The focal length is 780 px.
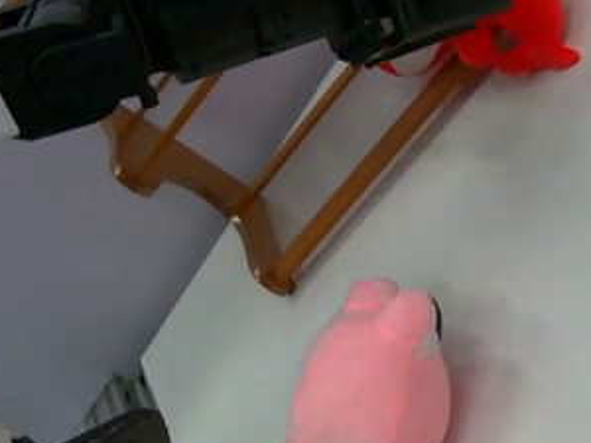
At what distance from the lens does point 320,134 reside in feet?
2.685

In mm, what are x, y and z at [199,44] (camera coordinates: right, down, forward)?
(-51, -96, 457)

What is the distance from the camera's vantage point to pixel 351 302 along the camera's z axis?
476 millimetres

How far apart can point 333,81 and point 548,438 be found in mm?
529

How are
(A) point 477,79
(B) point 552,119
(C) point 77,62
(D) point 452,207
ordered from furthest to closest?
(A) point 477,79 → (D) point 452,207 → (B) point 552,119 → (C) point 77,62

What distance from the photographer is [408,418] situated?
1.327 ft

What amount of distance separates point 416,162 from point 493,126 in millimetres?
82

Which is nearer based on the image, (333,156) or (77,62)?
(77,62)

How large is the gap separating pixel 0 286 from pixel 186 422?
0.284 metres

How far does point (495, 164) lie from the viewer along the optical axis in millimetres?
551

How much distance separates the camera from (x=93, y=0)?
0.449m

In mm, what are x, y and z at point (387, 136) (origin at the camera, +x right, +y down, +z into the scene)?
(78, -70, 658)

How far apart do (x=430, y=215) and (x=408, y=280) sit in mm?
56

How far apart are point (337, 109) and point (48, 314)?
39.5 centimetres

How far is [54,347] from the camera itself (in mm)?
920

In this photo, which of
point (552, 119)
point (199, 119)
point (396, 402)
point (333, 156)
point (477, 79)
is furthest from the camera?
point (199, 119)

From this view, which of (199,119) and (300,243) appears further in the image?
(199,119)

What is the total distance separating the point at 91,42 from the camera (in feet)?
1.451

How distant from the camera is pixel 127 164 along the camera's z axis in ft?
2.338

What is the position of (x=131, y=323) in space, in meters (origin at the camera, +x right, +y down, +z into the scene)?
(-0.189, 0.121, 0.940)

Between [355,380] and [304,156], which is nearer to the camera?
[355,380]

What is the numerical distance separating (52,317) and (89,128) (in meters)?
0.216

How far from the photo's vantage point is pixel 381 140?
66.2 cm
